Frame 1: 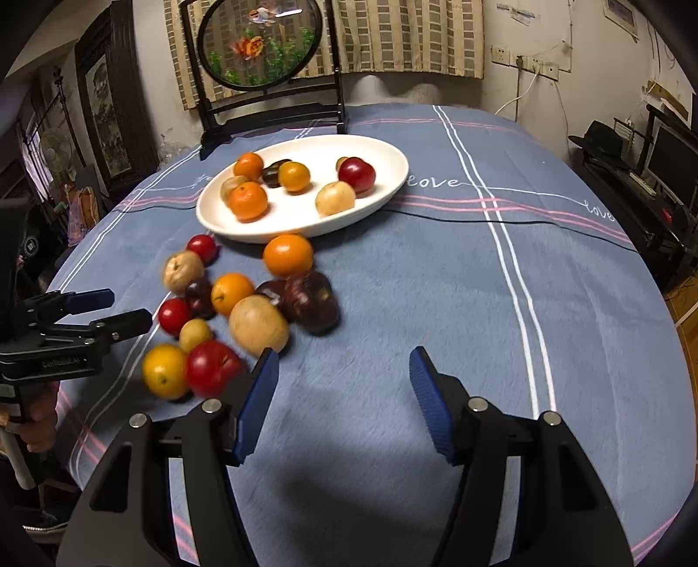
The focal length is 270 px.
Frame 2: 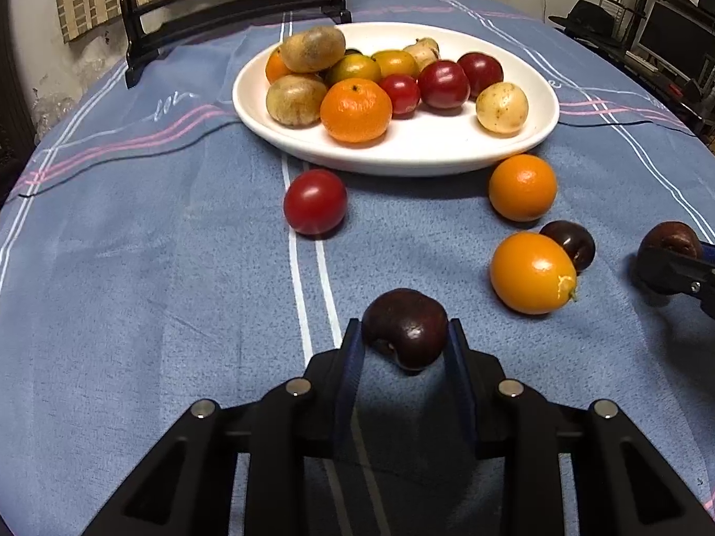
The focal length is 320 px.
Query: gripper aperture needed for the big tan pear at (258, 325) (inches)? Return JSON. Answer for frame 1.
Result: {"estimate_in": 1.6}
